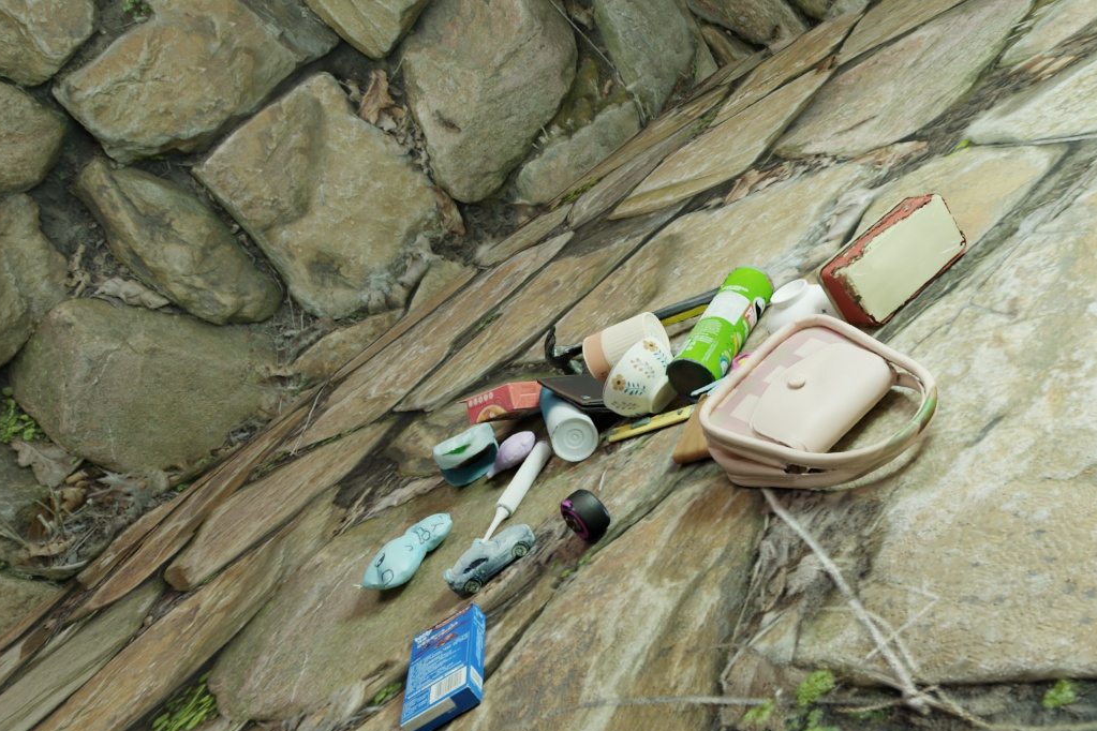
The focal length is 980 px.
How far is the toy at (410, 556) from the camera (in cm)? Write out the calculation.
Opposite edges: (441, 512), (374, 589)
Actual span parallel to the image plane ≈ 14.0 cm
Span in the image = √((441 - 374)² + (589 - 512)²) = 102 px
Depth = focal length × actual span / span in the image = 980 × 14.0 / 102 = 134.5 cm
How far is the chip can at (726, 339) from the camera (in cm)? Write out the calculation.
Opposite edges: (762, 270), (680, 395)
Actual span parallel to the image plane ≈ 20.1 cm
Span in the image = √((762 - 680)² + (395 - 270)²) = 149 px
Depth = focal length × actual span / span in the image = 980 × 20.1 / 149 = 132.2 cm
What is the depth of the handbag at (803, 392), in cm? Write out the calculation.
Opposite edges: (699, 408), (936, 407)
Actual span parallel to the image plane ≈ 23.6 cm
Span in the image = √((936 - 699)² + (408 - 407)²) = 237 px
Depth = focal length × actual span / span in the image = 980 × 23.6 / 237 = 97.6 cm
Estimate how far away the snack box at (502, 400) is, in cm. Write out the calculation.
Opposite edges: (466, 409), (542, 387)
Actual span parallel to the image plane ≈ 12.5 cm
Span in the image = √((542 - 466)² + (409 - 387)²) = 79 px
Depth = focal length × actual span / span in the image = 980 × 12.5 / 79 = 155.1 cm
